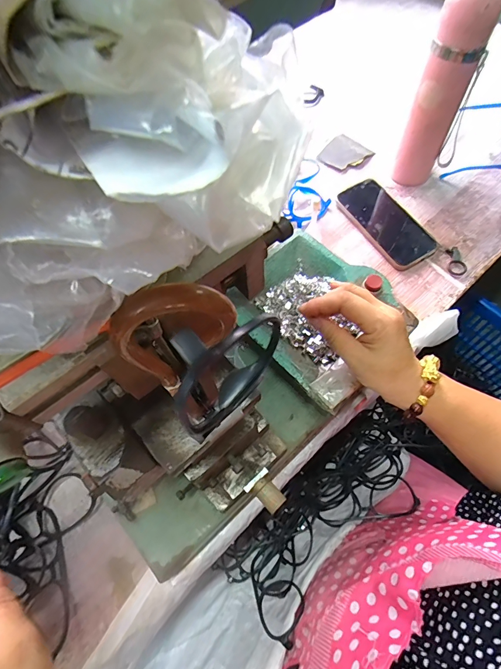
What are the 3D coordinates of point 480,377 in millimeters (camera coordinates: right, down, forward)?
(664, 123, 996)

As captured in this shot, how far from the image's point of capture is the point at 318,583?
0.383 m

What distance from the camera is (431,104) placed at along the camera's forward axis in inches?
18.17

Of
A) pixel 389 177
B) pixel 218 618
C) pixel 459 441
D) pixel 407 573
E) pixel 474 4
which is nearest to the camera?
pixel 407 573

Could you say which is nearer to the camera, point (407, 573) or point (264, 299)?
point (407, 573)

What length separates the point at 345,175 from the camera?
0.585 metres

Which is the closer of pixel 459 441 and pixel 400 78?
pixel 459 441

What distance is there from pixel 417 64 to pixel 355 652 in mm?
610

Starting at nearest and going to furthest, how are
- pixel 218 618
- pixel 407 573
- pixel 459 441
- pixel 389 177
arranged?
pixel 407 573 → pixel 459 441 → pixel 218 618 → pixel 389 177

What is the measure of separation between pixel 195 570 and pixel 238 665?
156 millimetres

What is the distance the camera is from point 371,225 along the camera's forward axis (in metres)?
0.529

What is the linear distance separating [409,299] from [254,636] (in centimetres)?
45.9

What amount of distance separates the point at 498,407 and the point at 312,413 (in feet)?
0.586

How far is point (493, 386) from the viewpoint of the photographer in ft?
3.217

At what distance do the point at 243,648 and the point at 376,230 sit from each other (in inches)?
22.36

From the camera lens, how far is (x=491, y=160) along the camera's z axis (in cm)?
59.5

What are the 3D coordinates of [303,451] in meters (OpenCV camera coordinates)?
(0.061, 0.131, 0.402)

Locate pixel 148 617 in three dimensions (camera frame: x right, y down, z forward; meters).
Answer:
(-0.096, 0.268, 0.349)

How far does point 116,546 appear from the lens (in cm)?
37.3

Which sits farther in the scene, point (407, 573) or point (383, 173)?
point (383, 173)

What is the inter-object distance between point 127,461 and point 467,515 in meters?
0.318

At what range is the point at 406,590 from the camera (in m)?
0.230

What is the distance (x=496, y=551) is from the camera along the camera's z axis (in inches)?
9.20
